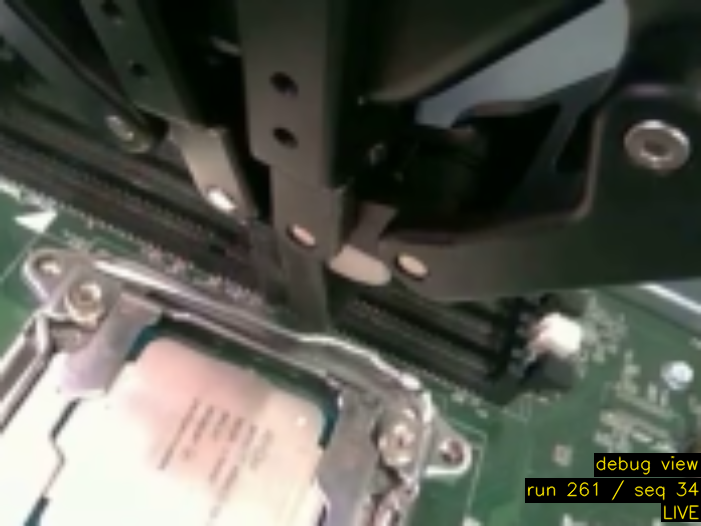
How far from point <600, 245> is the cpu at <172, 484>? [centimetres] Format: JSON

{"estimate_cm": 8.7}

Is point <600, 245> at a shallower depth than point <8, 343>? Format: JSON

{"estimate": true}

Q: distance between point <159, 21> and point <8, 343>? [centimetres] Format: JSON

{"estimate_cm": 8.9}

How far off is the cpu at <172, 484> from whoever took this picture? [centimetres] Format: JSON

{"estimate_cm": 13.1}

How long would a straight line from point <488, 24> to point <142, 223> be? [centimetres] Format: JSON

{"estimate_cm": 11.5}

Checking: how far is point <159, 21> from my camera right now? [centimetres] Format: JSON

{"estimate_cm": 8.3}

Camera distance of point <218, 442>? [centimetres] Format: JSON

{"estimate_cm": 13.7}

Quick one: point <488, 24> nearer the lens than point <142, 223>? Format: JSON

{"estimate": true}

